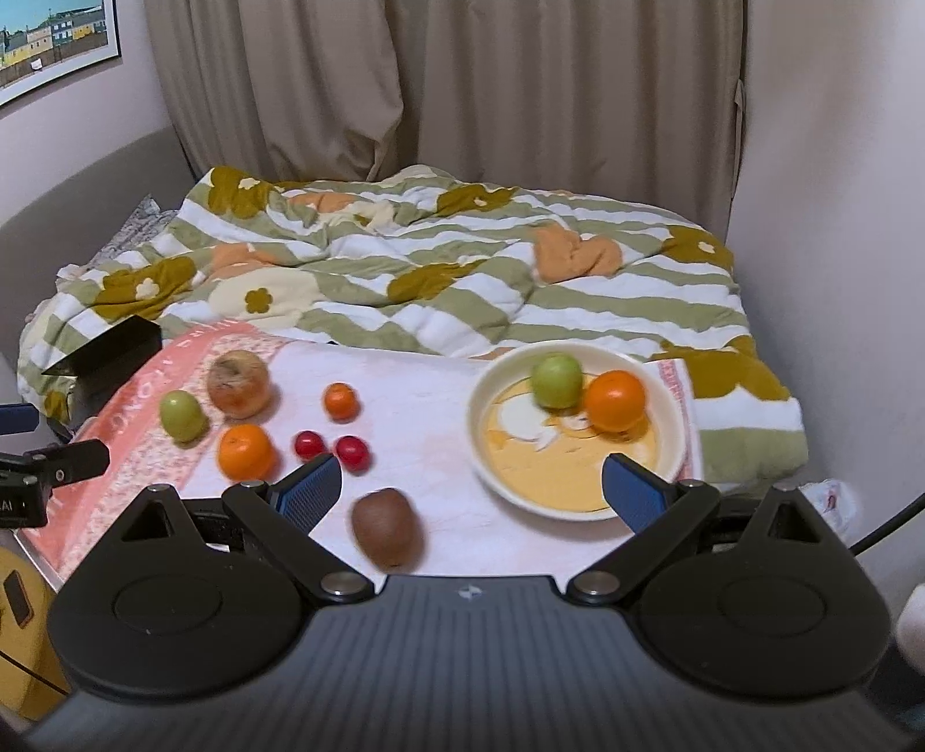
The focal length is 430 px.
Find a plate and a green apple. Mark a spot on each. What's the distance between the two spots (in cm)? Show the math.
Plate: at (669, 425), depth: about 36.2 cm
Green apple: at (557, 380), depth: about 38.7 cm
Offset in the image plane: about 11.1 cm
Depth offset = 38.7 - 36.2 = 2.5 cm
Straight-line distance = sqrt(offset in the image plane^2 + depth offset^2) = sqrt(11.1^2 + 2.5^2) = 11.4 cm
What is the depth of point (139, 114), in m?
1.148
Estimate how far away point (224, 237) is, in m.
1.072
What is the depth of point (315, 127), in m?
1.302
